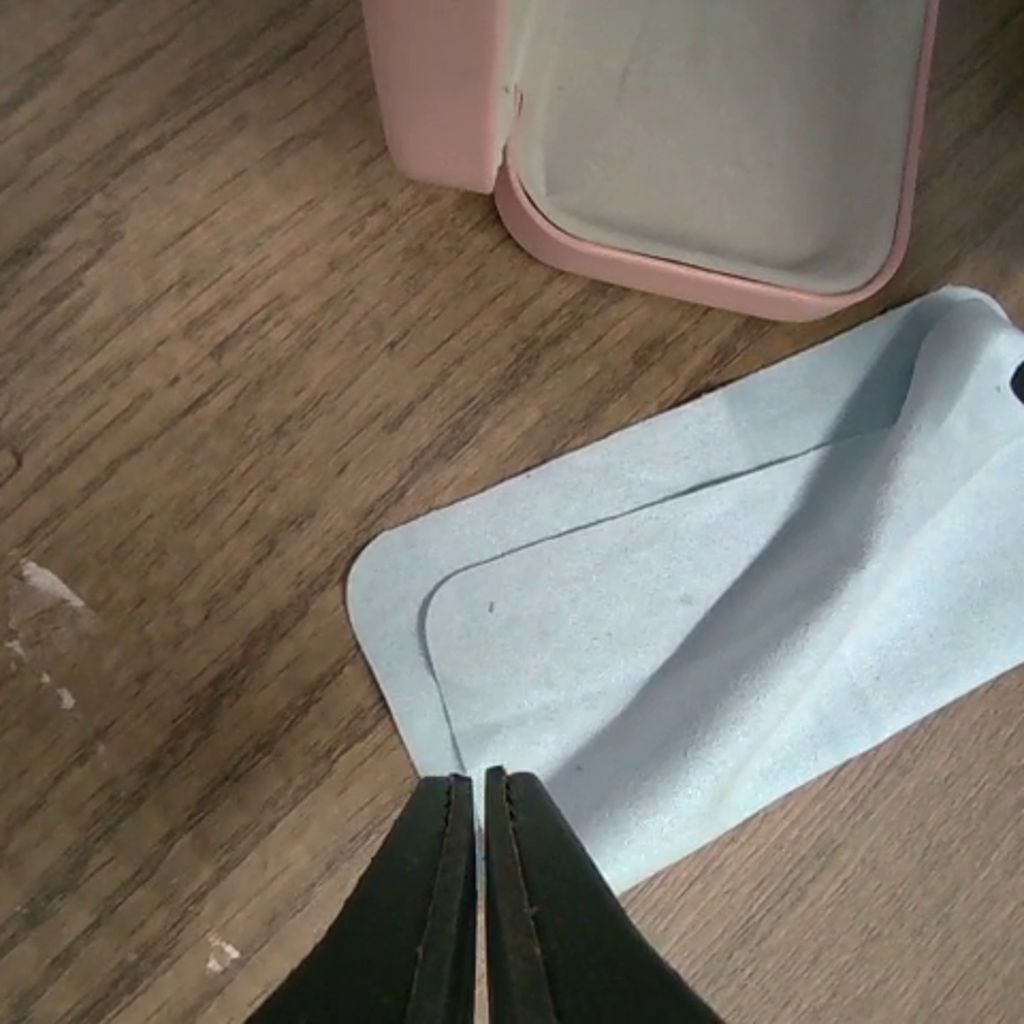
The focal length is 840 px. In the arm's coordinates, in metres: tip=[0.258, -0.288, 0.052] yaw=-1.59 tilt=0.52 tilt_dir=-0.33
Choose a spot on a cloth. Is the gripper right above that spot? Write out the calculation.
Cloth: pixel (692, 613)
Where the gripper would land: (436, 746)
Error right in the picture ≈ 0.045 m
Error up in the picture ≈ 0.021 m
Picture right, in the arm's axes = (cos(yaw), sin(yaw)) = (cos(-1.59), sin(-1.59)) = (-0.019, -1.000)
Picture up, in the arm's axes = (-sin(yaw), cos(yaw)) = (1.000, -0.019)
Move = error right × picture right + error up × picture up = 0.045 × (-0.019, -1.000) + 0.021 × (1.000, -0.019) = (0.020, -0.045) m
New position = tip + move = (0.258, -0.288) + (0.020, -0.045) = (0.278, -0.333) m
Distance to move = √(0.020² + (-0.045)²) = 0.049 m
Lined up (within 0.02 m)? 0.049 ≥ 0.02, so no
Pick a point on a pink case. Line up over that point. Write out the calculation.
Pink case: pixel (696, 150)
Where the gripper would land: (436, 746)
Error right in the picture ≈ 0.046 m
Error up in the picture ≈ 0.102 m
Picture right, in the arm's axes = (cos(yaw), sin(yaw)) = (cos(-1.59), sin(-1.59)) = (-0.019, -1.000)
Picture up, in the arm's axes = (-sin(yaw), cos(yaw)) = (1.000, -0.019)
Move = error right × picture right + error up × picture up = 0.046 × (-0.019, -1.000) + 0.102 × (1.000, -0.019) = (0.101, -0.048) m
New position = tip + move = (0.258, -0.288) + (0.101, -0.048) = (0.359, -0.336) m
Distance to move = √(0.101² + (-0.048)²) = 0.112 m
Lined up before the move (within 0.02 m)? 0.112 ≥ 0.02, so no
